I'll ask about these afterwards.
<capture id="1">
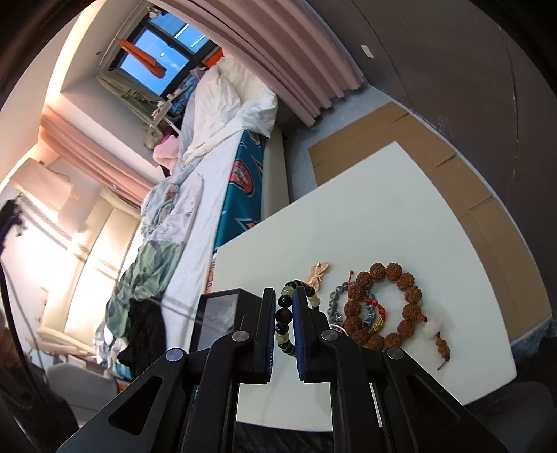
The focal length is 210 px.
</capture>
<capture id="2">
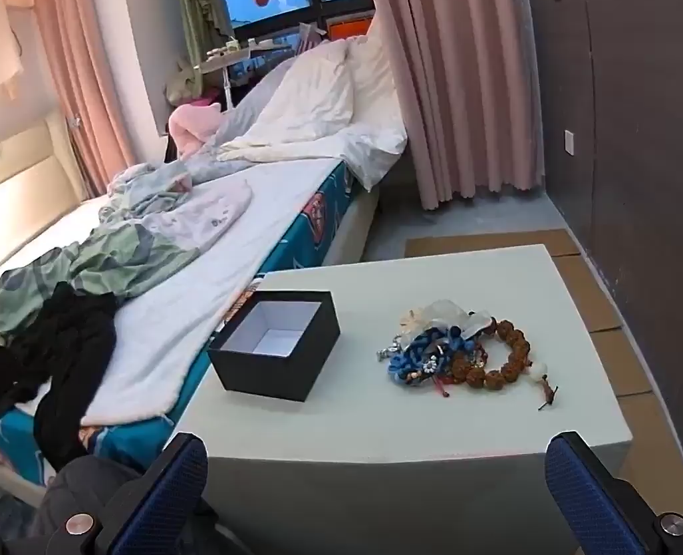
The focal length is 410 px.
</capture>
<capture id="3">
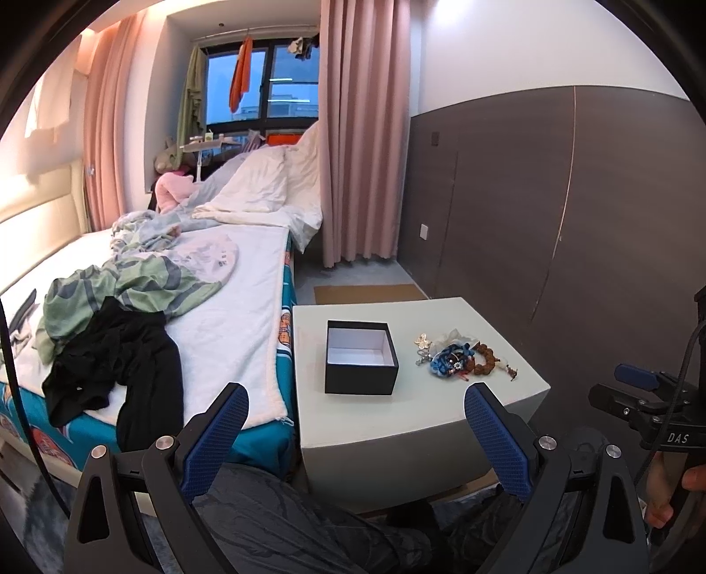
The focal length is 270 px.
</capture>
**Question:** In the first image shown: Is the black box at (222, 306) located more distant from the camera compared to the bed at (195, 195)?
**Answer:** no

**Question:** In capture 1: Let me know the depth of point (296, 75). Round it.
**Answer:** I'd say 47 inches.

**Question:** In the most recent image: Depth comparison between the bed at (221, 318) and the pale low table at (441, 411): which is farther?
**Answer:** Farther: the bed

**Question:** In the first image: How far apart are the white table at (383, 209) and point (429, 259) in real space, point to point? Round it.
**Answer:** Somewhere around 4 inches.

